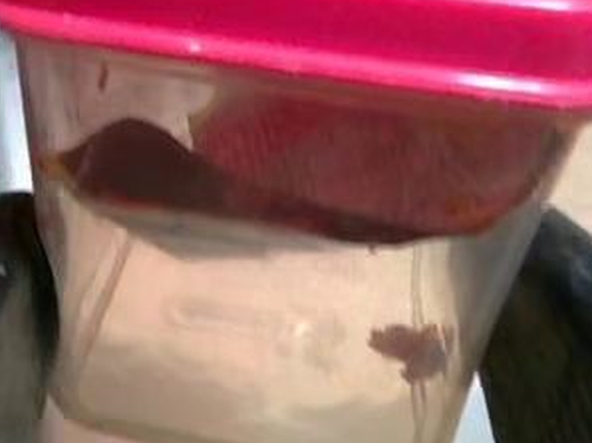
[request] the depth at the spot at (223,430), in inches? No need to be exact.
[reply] Around 4 inches
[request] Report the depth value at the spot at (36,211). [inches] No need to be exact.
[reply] Around 3 inches
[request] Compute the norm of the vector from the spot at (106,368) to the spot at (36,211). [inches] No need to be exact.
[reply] Around 1 inch
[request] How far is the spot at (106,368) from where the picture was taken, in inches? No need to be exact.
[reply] Around 4 inches
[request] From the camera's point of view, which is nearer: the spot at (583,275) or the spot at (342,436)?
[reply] The spot at (583,275)
